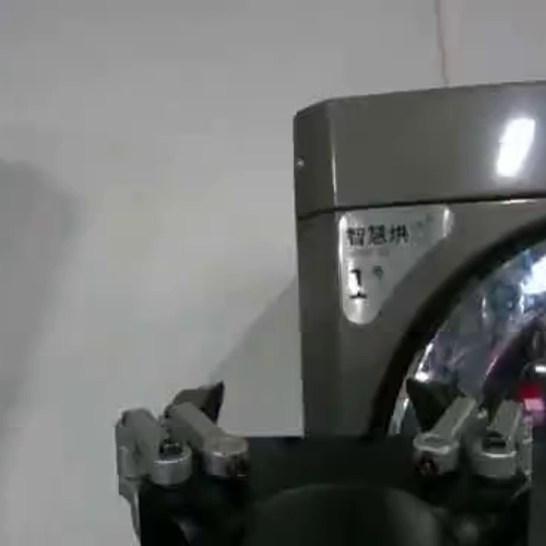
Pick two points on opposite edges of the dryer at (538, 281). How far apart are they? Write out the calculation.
Physical span ≈ 34.3 cm
Opposite edges: (529, 83), (545, 403)
Span in the image = sqrt((545 - 529)^2 + (403 - 83)^2) = 320 px
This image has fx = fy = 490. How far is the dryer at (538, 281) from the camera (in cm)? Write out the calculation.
Depth = focal length * physical span / span in the image = 490 * 34.3 / 320 = 52.5 cm
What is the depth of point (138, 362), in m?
1.025
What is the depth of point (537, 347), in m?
0.513
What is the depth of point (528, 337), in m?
0.504
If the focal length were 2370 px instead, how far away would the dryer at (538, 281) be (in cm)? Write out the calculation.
Depth = focal length * physical span / span in the image = 2370 * 34.3 / 320 = 254.0 cm
